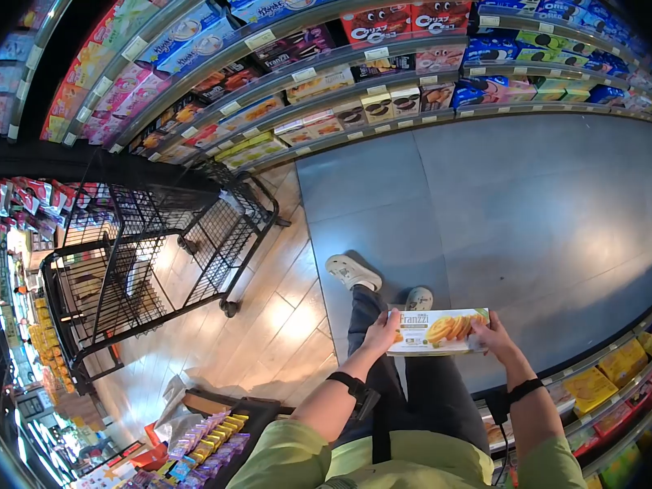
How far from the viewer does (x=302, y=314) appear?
1338 millimetres

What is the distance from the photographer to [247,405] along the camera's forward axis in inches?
51.45

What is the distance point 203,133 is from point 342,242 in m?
0.81

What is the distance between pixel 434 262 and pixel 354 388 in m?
0.89

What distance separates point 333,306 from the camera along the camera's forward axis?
1257 millimetres

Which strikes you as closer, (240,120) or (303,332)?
(240,120)

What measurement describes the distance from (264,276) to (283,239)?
25.8cm

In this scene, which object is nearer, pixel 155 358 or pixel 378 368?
pixel 378 368

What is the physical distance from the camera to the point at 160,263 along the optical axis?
1778 millimetres

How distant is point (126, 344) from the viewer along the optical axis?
216.3 cm

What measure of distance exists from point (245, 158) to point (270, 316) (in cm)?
88.5

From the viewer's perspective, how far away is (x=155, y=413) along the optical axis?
2033 millimetres

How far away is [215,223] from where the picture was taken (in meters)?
1.13

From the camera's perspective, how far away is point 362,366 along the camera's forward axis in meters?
0.43

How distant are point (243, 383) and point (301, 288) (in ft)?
3.03

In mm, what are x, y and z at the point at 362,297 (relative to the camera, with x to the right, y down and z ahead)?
(149, 215, 1004)

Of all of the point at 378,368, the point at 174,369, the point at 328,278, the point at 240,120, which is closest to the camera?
the point at 378,368

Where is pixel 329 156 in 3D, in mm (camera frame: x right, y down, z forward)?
(16, -451, 1227)

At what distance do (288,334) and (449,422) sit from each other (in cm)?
113.3

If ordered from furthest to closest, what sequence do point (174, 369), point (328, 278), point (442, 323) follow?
1. point (174, 369)
2. point (328, 278)
3. point (442, 323)

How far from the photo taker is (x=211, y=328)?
5.084ft

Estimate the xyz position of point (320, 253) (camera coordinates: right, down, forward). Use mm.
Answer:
(-31, 45, 1291)

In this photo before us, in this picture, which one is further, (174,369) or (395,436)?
(174,369)
